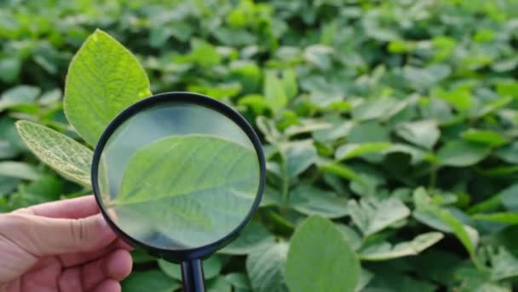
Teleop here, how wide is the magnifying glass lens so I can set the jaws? roughly 2.9 inches
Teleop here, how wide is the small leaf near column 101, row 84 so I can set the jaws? roughly 1.5 inches
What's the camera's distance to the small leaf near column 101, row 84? roughly 16.5 inches
